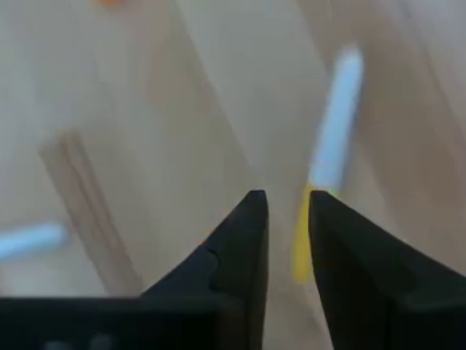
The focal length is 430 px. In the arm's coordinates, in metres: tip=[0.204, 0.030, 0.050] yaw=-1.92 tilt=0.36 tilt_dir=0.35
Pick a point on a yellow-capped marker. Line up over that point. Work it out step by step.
Yellow-capped marker: at (328, 153)
Going straight down, the gripper lands at: (308, 166)
Gap right in the image: about 0.008 m
Gap up in the image: about 0.005 m
Image right, in the arm's axes = (cos(yaw), sin(yaw)) = (cos(-1.92), sin(-1.92)) = (-0.342, -0.940)
Image up, in the arm's axes = (-sin(yaw), cos(yaw)) = (0.940, -0.342)
Move = gap right * image right + gap up * image up = 0.008 * (-0.342, -0.940) + 0.005 * (0.940, -0.342) = (0.002, -0.009) m
New position = tip + move = (0.204, 0.030) + (0.002, -0.009) = (0.206, 0.021) m
Length of the move = sqrt(0.002^2 + (-0.009)^2) = 0.009 m
Lined up before the move (within 0.02 m)? 0.009 < 0.02, so yes
